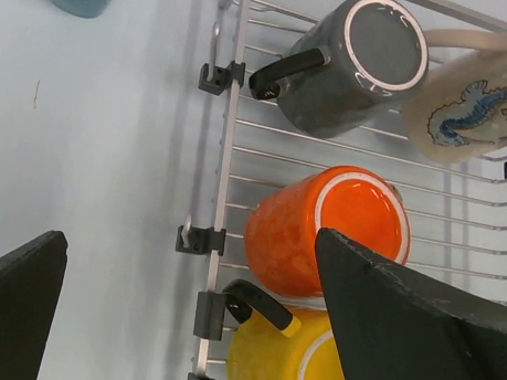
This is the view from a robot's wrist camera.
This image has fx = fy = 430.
If a vertical line through the gripper splits the frame and I delete the piece holding the yellow mug near [285, 373], is it the right or left piece that gets deleted? Answer: Right.
In an image editor, if I drag the beige mug near [476, 105] horizontally until it overlaps the gripper, which direction, right or left, do I drag? Answer: Left.
If a robot told to pick up whichever of the orange mug near [347, 199] or the beige mug near [476, 105] is on the left grabbed the wrong one, which did it grab? Answer: The beige mug.
